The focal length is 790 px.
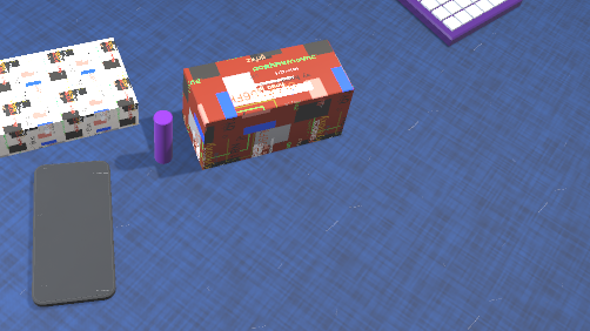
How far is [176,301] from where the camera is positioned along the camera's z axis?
0.699 metres

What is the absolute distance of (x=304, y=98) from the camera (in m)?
0.745

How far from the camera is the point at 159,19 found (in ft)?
2.896

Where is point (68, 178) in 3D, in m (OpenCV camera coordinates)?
(-0.210, 0.012, 0.744)

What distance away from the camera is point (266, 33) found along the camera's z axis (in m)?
0.891

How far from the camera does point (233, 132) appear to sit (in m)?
0.742

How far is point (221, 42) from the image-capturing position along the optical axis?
87.4 centimetres

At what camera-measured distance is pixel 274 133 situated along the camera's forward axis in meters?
0.771

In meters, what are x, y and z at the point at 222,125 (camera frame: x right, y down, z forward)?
(-0.066, -0.037, 0.726)

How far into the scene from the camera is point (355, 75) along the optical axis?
2.861 ft

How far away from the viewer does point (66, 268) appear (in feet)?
2.279
